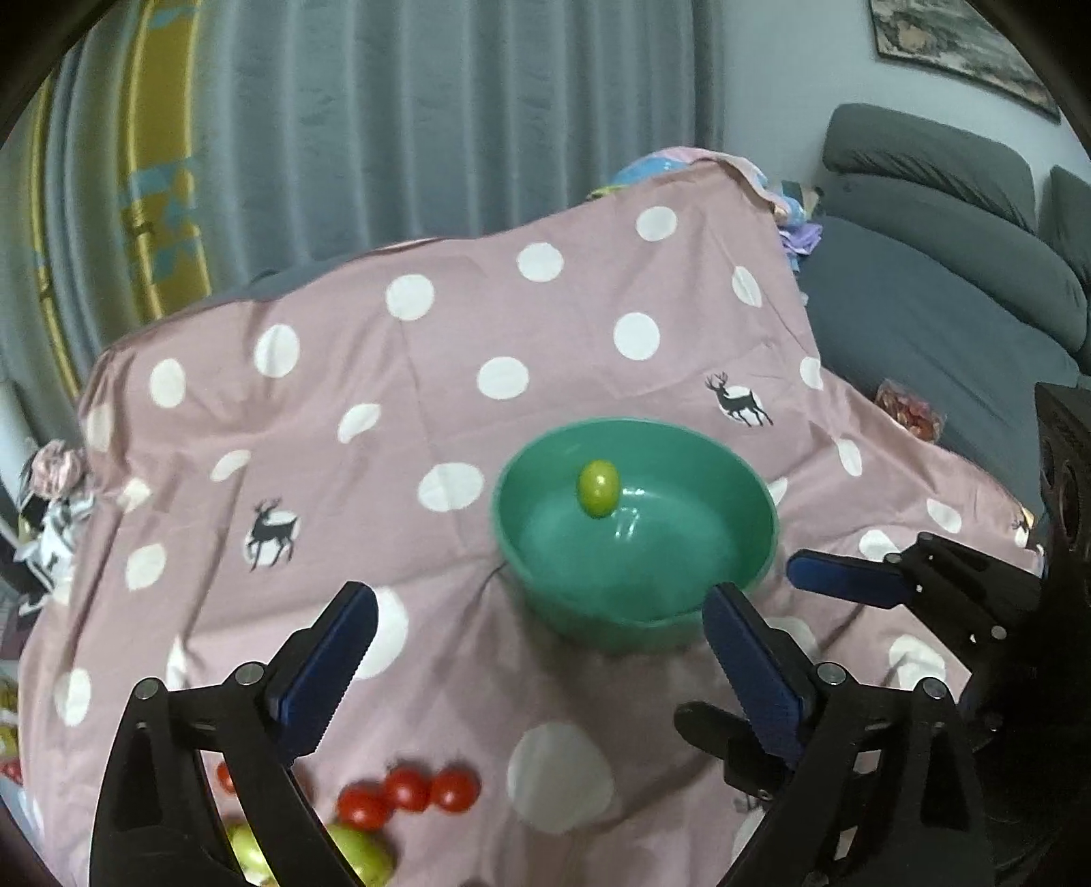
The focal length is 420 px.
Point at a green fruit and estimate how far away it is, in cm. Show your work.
Location: (600, 484)
Opposite edges: (599, 460), (599, 518)
Size in the image = 518 - 460 = 58 px
True size ~ 5.0 cm
Distance = focal length * true size / size in the image = 420 * 5.0 / 58 = 36.2 cm
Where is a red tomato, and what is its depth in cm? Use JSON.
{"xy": [456, 789], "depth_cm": 18.0}
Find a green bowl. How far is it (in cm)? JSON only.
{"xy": [626, 580], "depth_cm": 32.0}
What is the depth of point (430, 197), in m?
0.81
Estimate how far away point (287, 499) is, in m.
0.40
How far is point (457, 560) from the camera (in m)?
0.34
